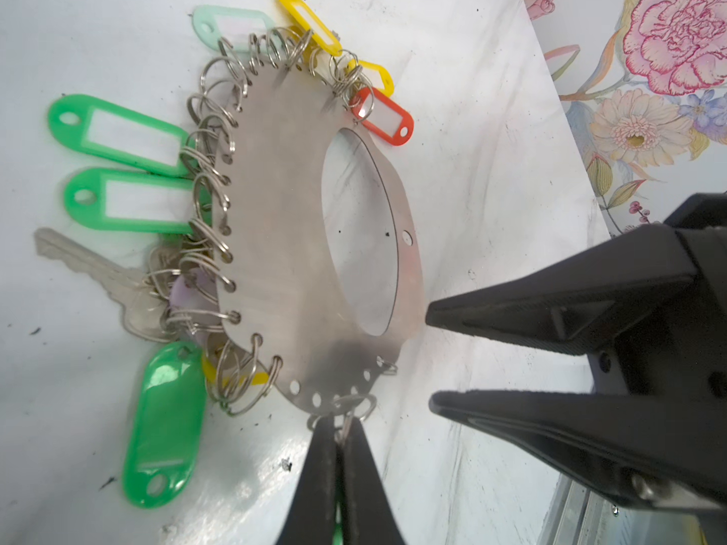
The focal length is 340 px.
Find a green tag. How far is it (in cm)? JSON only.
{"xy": [164, 441], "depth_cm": 11.5}
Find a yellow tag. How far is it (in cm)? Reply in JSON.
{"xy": [295, 6], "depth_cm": 19.9}
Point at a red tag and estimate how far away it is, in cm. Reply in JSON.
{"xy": [389, 121], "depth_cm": 23.4}
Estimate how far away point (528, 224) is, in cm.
35.7
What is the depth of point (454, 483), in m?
0.200
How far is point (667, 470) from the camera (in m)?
0.083
